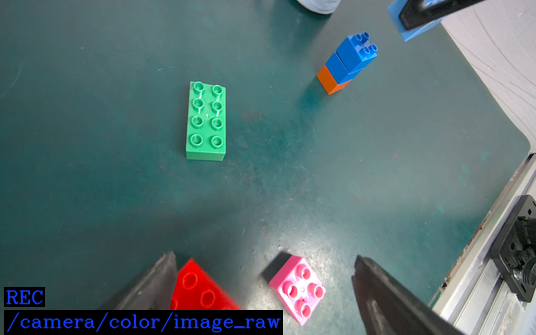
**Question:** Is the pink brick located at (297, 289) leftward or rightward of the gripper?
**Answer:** Right, no doubt.

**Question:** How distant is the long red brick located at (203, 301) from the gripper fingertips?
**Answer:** My estimate: 5.5 cm.

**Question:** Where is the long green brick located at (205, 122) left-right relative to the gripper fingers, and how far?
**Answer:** 5.1 cm left, more or less.

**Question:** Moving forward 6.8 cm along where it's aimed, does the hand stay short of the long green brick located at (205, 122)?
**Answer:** yes

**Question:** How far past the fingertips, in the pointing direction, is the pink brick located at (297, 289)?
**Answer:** Close to 2.2 cm.

